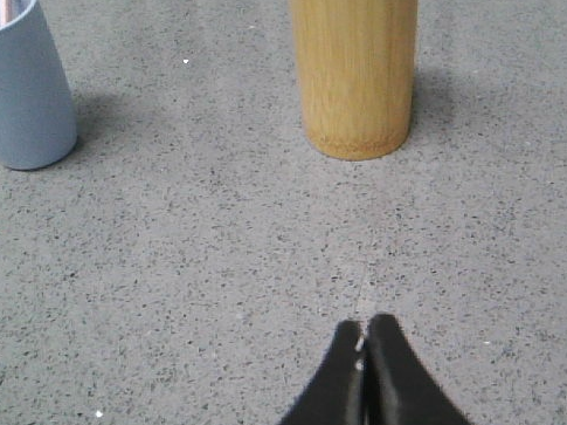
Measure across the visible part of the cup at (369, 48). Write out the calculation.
Actual size ≈ 7.4 cm
Endpoints: (295, 48), (414, 48)
Size in pixels = 414 - 295 = 119 px
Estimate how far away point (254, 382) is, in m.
0.287
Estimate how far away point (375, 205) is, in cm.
37.1
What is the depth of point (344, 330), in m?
0.107
